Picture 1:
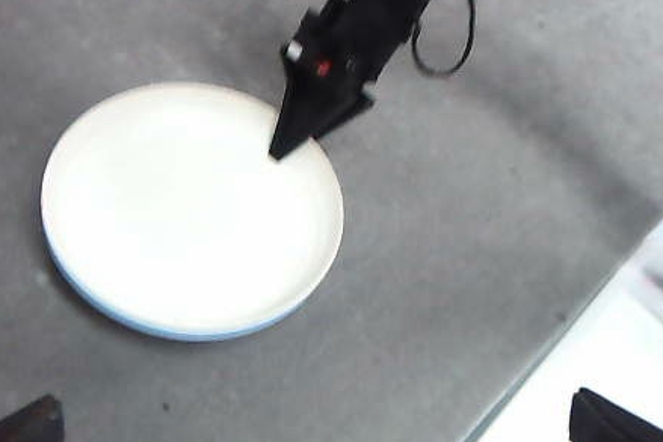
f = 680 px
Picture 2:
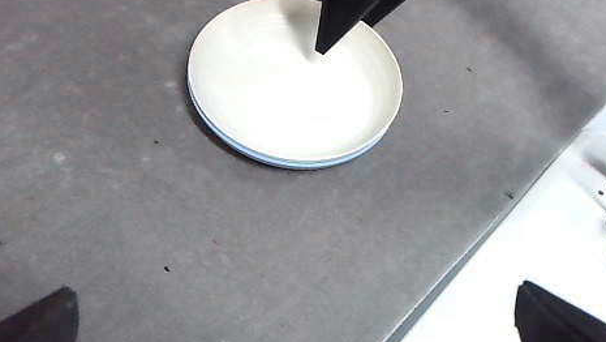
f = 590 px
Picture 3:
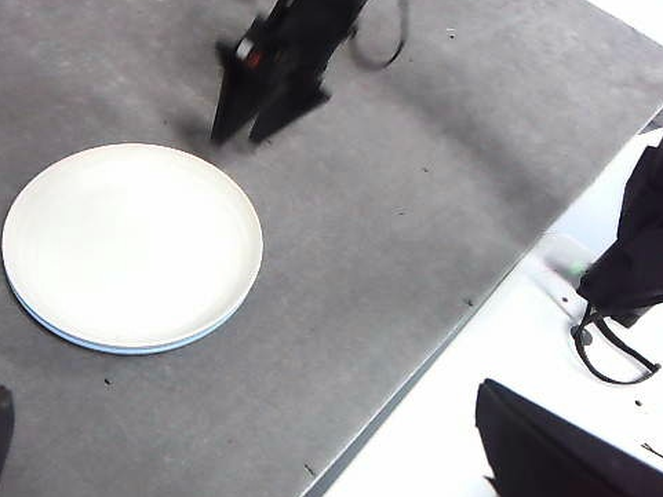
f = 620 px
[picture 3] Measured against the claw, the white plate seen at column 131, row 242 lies left.
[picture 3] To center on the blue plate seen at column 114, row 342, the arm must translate left.
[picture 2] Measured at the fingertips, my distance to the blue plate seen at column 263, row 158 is 38.9 centimeters.
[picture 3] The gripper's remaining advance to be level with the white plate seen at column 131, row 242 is 38.1 centimeters.
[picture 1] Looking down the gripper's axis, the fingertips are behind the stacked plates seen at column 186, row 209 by 39.2 centimeters.
